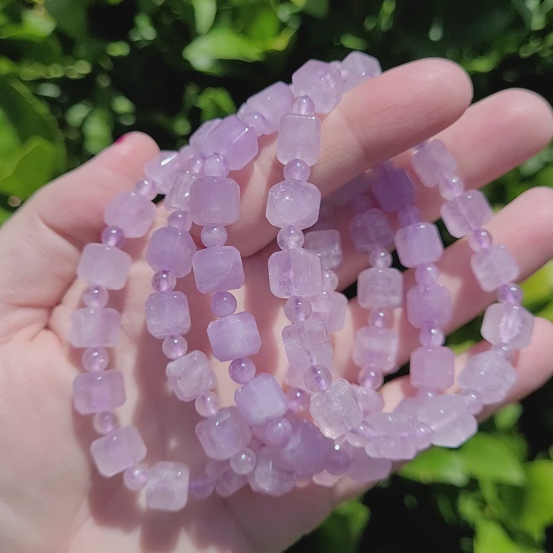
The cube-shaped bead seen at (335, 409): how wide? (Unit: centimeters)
0.9 cm.

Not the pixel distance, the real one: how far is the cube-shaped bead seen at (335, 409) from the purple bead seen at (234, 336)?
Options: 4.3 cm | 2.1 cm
2.1 cm

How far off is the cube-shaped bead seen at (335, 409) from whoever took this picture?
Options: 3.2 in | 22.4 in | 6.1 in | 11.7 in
6.1 in

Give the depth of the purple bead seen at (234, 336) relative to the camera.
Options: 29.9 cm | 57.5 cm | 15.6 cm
15.6 cm

